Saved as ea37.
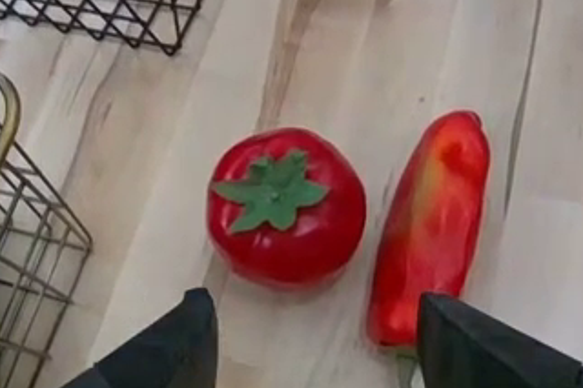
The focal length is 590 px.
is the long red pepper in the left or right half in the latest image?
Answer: Right.
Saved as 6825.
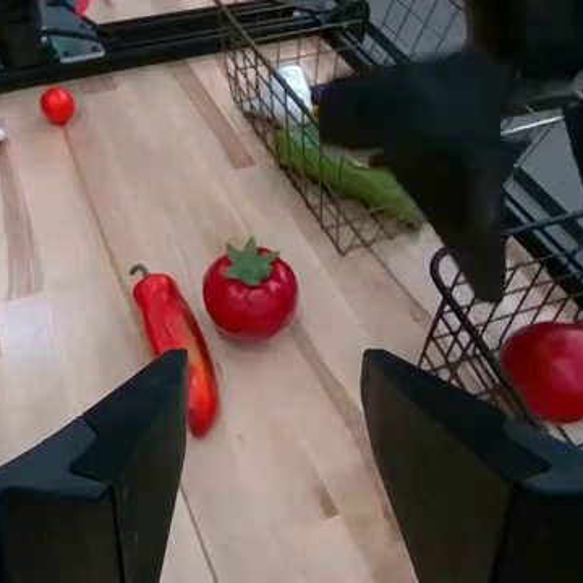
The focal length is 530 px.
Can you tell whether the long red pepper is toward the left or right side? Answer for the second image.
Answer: Left.
